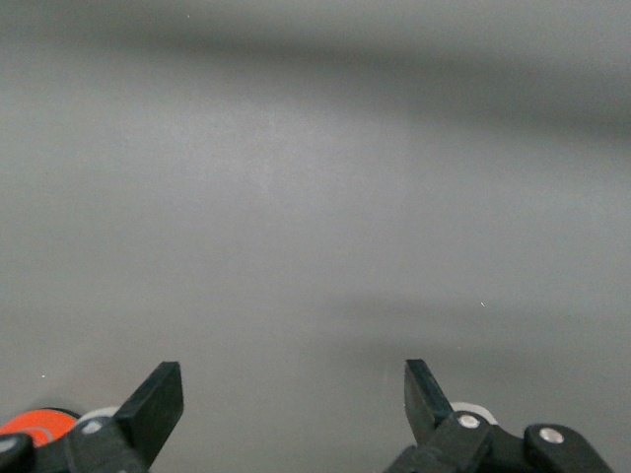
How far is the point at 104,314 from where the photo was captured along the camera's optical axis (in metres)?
0.621

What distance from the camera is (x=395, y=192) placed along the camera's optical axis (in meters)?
0.583

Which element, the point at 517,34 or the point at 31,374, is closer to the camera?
the point at 517,34

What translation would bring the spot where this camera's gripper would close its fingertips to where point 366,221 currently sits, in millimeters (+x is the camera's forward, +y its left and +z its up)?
(424, -84, 92)

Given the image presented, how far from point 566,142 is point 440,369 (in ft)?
1.292

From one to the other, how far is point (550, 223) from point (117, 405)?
0.755 m

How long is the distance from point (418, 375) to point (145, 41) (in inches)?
25.27

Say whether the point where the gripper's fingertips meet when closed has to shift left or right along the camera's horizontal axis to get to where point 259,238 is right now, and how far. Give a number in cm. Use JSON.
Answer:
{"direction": "left", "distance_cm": 8.1}

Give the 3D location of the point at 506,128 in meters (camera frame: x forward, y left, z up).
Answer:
(0.567, -0.280, 0.168)

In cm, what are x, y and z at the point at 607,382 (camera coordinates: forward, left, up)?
(59.2, -45.2, -22.2)

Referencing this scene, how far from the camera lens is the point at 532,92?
0.560m

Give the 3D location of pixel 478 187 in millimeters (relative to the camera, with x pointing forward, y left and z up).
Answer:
(576, -242, 80)

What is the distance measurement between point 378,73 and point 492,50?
17.0 centimetres

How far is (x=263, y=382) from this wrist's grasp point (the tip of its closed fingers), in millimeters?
490

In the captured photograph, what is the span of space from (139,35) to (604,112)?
0.707 meters

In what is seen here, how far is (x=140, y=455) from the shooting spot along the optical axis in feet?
0.393

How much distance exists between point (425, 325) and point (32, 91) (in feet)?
2.354

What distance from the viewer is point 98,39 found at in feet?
1.911

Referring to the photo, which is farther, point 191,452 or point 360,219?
point 191,452

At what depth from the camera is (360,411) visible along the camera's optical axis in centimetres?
61.4

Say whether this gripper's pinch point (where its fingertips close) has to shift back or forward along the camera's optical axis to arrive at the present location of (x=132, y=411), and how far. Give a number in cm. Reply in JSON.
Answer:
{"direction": "back", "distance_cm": 4.8}

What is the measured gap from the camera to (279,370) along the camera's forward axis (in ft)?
2.018

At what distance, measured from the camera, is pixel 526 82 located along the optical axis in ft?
1.835

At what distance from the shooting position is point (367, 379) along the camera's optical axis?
1.999 feet
